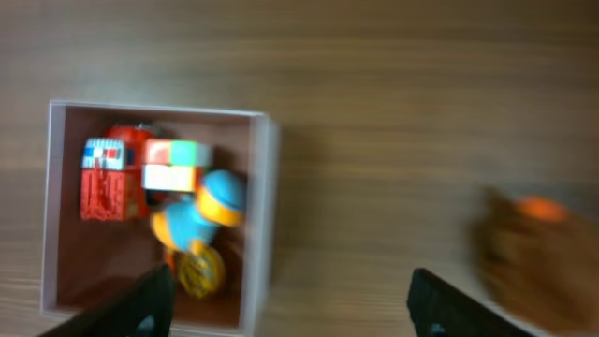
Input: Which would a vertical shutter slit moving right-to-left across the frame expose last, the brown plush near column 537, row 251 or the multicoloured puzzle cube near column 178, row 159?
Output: The multicoloured puzzle cube
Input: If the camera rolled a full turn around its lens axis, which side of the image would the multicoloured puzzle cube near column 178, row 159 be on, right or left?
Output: Left
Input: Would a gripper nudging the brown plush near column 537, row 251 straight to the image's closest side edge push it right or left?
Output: Right
